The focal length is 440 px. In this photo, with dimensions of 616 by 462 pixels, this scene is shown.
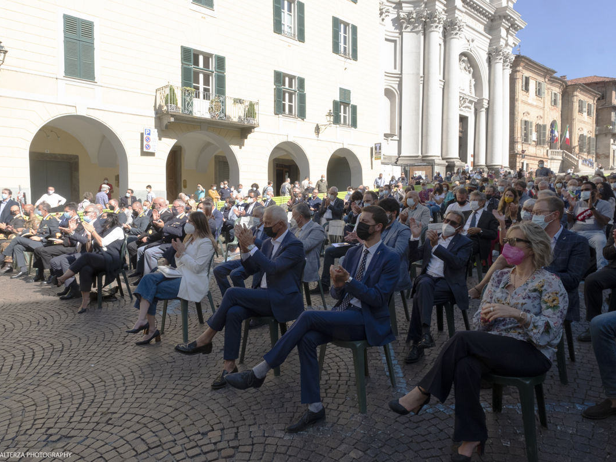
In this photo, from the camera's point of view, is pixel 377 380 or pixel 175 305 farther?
pixel 175 305

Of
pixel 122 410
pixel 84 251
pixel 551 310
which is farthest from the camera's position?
pixel 84 251

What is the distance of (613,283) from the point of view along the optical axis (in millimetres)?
4691

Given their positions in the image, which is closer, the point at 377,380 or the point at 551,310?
the point at 551,310

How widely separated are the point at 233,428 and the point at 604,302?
5425 mm

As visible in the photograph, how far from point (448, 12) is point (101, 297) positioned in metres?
33.9

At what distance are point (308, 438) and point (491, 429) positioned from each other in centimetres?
135

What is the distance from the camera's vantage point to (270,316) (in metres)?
4.34

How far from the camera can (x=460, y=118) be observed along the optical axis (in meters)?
38.0

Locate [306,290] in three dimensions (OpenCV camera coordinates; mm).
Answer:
(-19, 875, 6539)

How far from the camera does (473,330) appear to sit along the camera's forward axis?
3.20 m

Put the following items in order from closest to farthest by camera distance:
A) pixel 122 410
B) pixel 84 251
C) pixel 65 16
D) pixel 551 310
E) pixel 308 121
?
pixel 551 310 < pixel 122 410 < pixel 84 251 < pixel 65 16 < pixel 308 121

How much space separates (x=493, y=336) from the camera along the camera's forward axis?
9.60 feet

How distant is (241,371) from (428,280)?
2146mm

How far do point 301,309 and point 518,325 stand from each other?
2.06 meters

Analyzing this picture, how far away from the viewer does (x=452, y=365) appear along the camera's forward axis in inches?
114

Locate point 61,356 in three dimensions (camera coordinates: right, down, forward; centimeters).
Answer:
(-270, 138, 485)

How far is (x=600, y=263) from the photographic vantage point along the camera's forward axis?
18.6 ft

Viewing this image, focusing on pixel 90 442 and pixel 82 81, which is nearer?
pixel 90 442

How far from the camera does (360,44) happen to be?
24.6 metres

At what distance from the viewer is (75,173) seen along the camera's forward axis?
19493mm

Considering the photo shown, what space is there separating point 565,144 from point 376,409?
196 ft

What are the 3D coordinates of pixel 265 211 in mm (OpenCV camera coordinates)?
(-424, -194, 4440)
